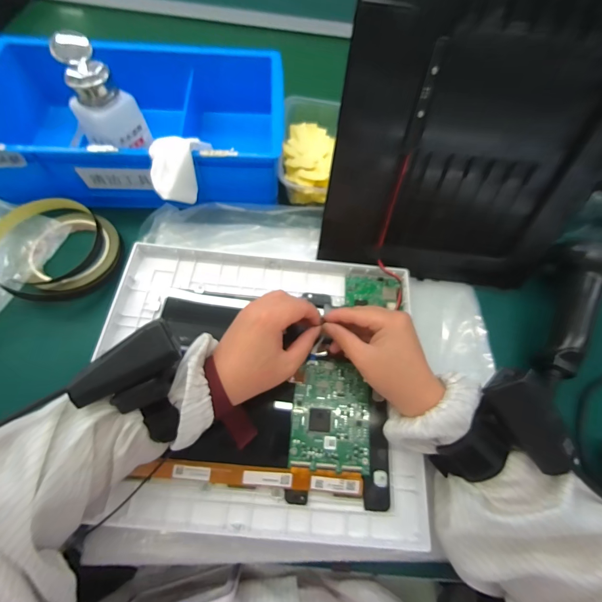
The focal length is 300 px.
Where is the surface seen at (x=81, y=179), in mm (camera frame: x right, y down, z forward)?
(-247, -136, 339)

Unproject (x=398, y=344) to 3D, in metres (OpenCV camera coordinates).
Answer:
(0.077, 0.034, 0.239)

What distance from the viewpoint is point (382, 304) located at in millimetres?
332

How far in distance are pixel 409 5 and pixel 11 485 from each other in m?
0.396

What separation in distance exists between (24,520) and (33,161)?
329 millimetres

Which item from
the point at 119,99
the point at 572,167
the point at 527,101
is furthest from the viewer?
the point at 119,99

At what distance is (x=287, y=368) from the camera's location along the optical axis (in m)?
0.247

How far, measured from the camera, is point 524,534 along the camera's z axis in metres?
0.199

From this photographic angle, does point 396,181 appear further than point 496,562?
Yes

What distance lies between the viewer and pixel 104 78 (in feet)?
0.920

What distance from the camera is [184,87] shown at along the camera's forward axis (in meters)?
0.398

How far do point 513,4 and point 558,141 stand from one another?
110 millimetres

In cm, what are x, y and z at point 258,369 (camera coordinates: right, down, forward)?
(-3.4, 5.4, 23.7)

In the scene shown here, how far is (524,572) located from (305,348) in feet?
0.698

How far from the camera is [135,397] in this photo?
20.9 cm

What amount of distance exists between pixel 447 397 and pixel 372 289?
0.141 metres

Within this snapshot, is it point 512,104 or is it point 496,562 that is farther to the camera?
point 512,104

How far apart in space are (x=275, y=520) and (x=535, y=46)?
408mm

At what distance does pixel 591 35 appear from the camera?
21.0 cm

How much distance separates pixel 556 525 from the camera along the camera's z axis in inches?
7.58

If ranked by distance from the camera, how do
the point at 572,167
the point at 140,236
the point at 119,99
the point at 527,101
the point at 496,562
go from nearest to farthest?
the point at 496,562, the point at 527,101, the point at 572,167, the point at 119,99, the point at 140,236

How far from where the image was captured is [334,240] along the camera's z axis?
0.315m

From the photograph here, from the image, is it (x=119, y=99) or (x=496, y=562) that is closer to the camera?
(x=496, y=562)
